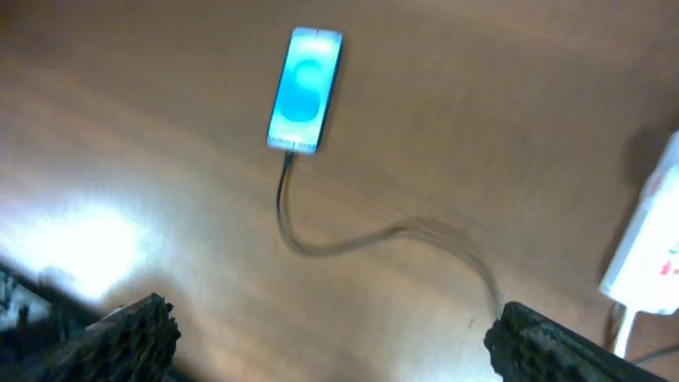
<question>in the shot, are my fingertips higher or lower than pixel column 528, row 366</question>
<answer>higher</answer>
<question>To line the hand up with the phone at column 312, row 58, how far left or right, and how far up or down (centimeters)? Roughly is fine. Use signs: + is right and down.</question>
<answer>(-4, -4)</answer>
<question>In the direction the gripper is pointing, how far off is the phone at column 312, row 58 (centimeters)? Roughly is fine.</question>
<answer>44</answer>
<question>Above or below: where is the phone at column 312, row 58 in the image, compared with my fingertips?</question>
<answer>above</answer>
